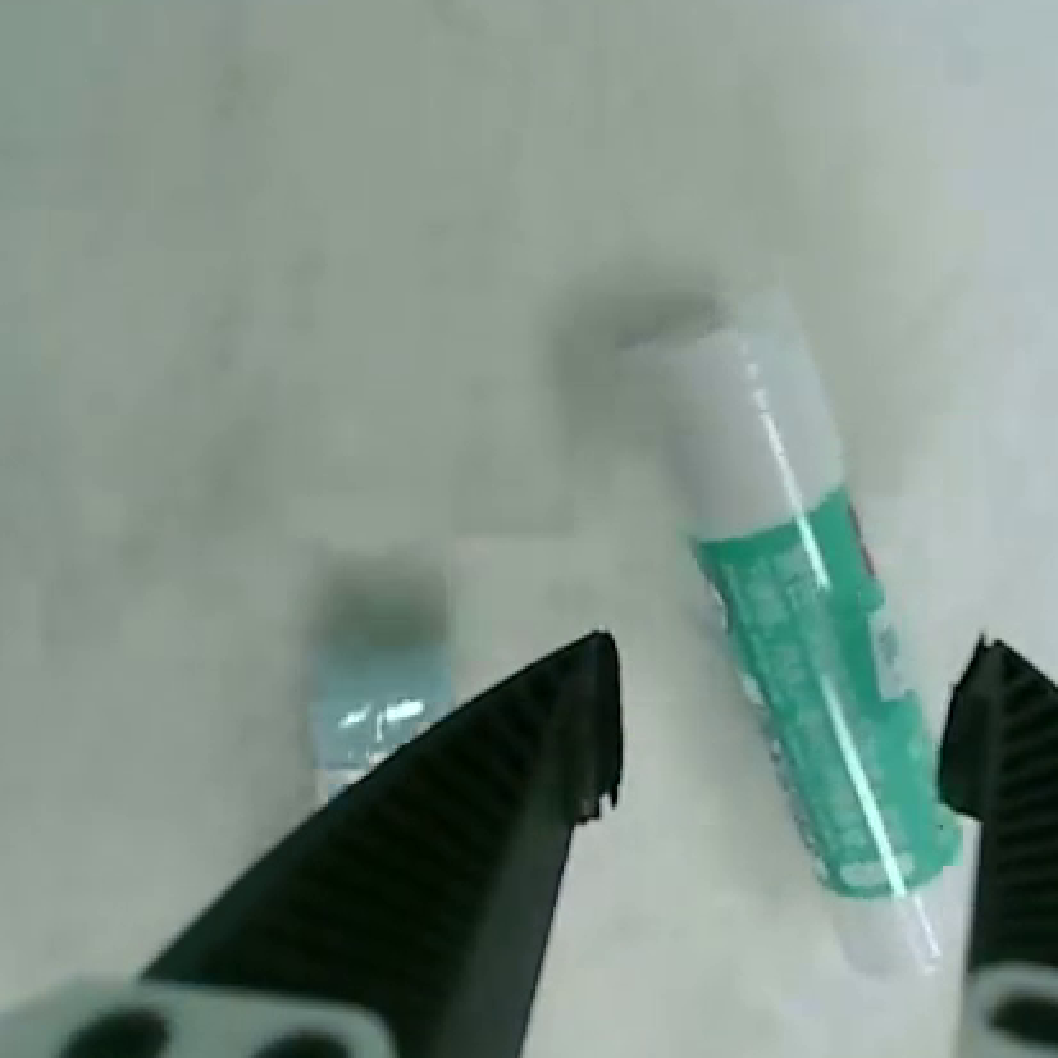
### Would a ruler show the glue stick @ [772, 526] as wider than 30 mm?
no

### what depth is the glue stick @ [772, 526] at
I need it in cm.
12.8 cm.

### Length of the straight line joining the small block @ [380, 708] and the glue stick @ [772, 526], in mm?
I'd say 48 mm.

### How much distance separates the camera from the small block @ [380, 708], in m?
That's 0.127 m.

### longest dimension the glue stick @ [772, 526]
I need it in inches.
About 3.3 in, I think.

